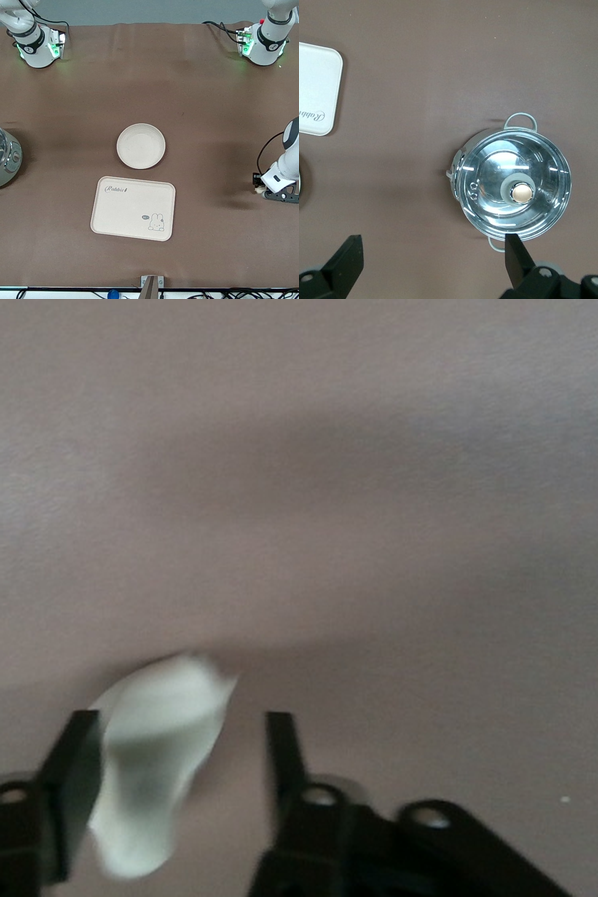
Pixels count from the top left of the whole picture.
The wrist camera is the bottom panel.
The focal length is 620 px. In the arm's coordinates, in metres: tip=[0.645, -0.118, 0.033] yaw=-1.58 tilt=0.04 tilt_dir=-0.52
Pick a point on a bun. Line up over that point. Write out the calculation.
Bun: at (157, 760)
Spot straight below the gripper: (182, 742)
Error right in the image ≈ -0.007 m
Error up in the image ≈ -0.004 m
Image right, in the arm's axes = (cos(yaw), sin(yaw)) = (cos(-1.58), sin(-1.58)) = (-0.009, -1.000)
Image up, in the arm's axes = (-sin(yaw), cos(yaw)) = (1.000, -0.009)
Move = error right × image right + error up × image up = -0.007 × (-0.009, -1.000) + (-0.004) × (1.000, -0.009) = (-0.004, 0.007) m
Target = tip + move = (0.645, -0.118) + (-0.004, 0.007) = (0.641, -0.111) m
Length of the move = √((-0.004)² + 0.007²) = 0.008 m
Lined up before the move (within 0.02 m)? 0.008 < 0.02, so yes
